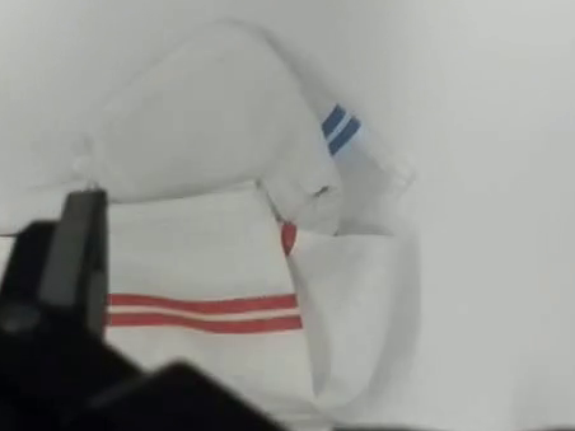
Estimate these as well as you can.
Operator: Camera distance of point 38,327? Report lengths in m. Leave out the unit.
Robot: 0.112
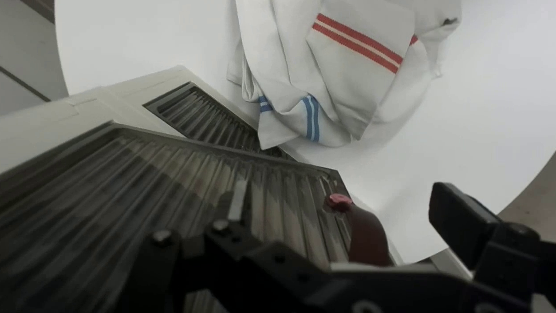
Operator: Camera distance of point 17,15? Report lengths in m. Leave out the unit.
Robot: 1.058
